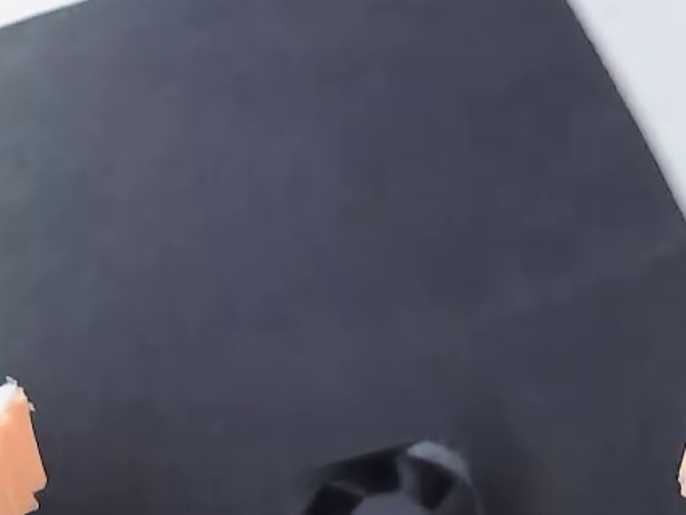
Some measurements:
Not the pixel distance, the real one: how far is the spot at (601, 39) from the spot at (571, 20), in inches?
1.2 inches
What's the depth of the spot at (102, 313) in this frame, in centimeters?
59.4 centimeters
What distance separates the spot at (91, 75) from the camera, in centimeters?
79.2 centimeters
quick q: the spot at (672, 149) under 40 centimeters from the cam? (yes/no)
no
